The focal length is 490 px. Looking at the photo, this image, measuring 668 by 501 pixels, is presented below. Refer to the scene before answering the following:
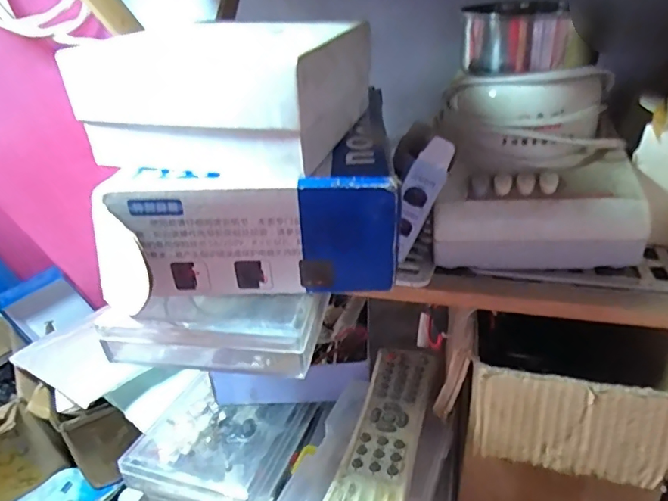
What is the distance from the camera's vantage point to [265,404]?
0.409 metres

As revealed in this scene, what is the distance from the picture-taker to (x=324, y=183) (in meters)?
0.232

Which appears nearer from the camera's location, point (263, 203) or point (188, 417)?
point (263, 203)

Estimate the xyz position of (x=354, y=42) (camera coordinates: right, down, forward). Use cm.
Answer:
(1.2, -12.1, 28.3)

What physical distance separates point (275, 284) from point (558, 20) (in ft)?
0.812

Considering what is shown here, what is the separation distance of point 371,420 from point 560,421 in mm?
118

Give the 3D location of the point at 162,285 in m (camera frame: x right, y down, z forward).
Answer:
(-0.090, 0.019, 0.263)

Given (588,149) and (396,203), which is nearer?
(396,203)

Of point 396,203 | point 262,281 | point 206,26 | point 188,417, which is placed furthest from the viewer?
point 188,417

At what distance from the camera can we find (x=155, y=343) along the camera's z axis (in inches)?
10.31

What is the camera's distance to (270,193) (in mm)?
234

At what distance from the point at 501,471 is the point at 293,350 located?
0.189 metres

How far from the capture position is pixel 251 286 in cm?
26.3

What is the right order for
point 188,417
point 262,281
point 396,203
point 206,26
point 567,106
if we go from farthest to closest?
1. point 188,417
2. point 206,26
3. point 567,106
4. point 262,281
5. point 396,203

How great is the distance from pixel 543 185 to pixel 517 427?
0.156 meters

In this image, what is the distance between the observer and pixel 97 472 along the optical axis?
63.0 cm

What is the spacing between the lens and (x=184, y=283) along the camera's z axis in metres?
0.263

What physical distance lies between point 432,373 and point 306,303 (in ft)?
0.488

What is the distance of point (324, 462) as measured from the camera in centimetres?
33.3

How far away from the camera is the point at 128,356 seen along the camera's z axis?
10.61 inches

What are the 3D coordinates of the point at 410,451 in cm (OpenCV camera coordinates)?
(4.8, 12.5, 30.1)

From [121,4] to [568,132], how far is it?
0.304m

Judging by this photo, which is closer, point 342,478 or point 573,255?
point 342,478
